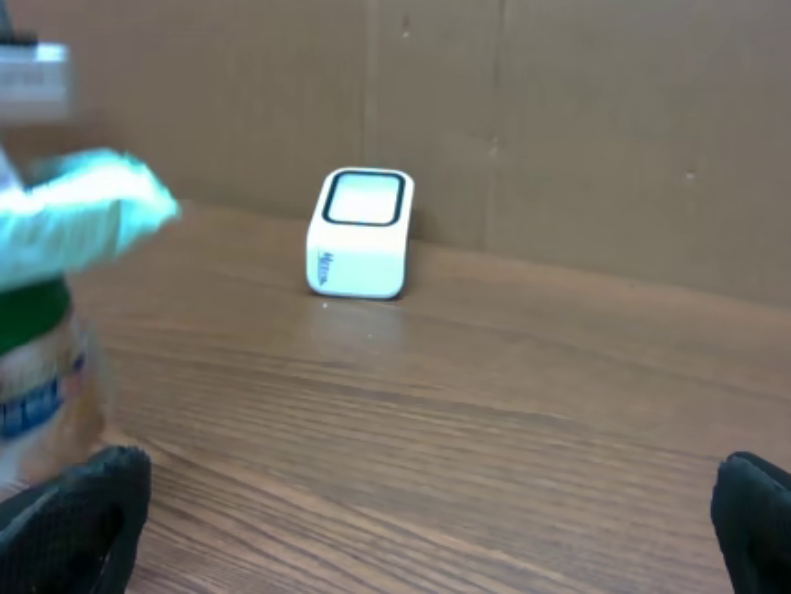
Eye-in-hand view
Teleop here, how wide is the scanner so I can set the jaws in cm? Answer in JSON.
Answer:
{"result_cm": 9.1}
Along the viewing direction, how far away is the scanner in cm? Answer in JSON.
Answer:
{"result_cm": 52.8}
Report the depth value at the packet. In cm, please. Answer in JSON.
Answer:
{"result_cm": 20.1}
